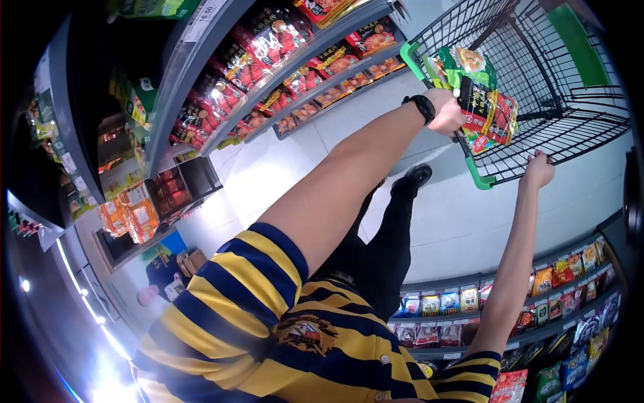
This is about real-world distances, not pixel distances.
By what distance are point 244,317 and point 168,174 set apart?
2.062m

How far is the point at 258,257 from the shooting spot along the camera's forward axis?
144 millimetres

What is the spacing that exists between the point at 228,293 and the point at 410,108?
358 millimetres

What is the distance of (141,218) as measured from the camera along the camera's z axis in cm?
129.4

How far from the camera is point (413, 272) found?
4.093 feet

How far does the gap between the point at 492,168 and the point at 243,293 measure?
1.797 feet

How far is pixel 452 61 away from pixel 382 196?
0.838 m

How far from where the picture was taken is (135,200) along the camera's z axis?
51.54 inches

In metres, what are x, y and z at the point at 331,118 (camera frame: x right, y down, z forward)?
(0.047, -0.485, 1.173)

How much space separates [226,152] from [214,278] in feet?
6.055

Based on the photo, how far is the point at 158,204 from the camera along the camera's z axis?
1.495 meters

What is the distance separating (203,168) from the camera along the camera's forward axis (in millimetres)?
1965

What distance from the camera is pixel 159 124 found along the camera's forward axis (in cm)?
39.2

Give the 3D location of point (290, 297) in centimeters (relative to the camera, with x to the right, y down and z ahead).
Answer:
(-2.8, 8.3, 15.9)

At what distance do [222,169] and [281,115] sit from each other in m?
1.271

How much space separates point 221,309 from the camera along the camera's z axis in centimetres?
11.4

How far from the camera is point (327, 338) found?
6.98 inches

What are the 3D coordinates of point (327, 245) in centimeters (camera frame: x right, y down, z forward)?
(0.3, 4.3, 18.6)
